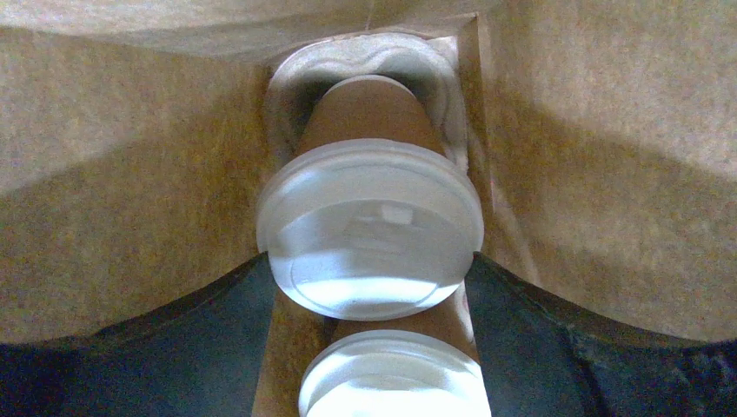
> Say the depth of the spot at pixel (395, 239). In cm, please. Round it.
About 12 cm.
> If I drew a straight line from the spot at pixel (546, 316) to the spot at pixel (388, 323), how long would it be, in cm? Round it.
About 8 cm.
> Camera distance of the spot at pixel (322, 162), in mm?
About 117 mm.
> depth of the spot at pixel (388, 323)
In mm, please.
About 140 mm.
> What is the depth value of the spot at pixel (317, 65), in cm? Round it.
About 21 cm.
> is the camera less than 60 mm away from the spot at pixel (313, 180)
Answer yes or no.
No.
